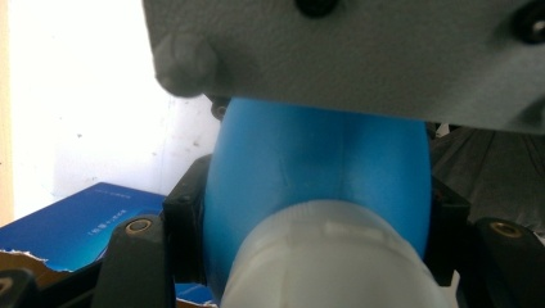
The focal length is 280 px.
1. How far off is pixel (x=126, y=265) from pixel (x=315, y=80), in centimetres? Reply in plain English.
Roughly 5.5 centimeters in a straight line.
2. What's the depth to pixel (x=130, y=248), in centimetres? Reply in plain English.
I'd say 6.5 centimeters.
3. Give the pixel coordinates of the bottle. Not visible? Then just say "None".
(x=315, y=173)
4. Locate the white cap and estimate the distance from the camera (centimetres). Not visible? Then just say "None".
(x=330, y=257), 5.2 centimeters
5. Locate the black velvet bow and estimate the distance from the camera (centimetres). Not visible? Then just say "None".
None
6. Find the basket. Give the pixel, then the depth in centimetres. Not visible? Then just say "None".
None
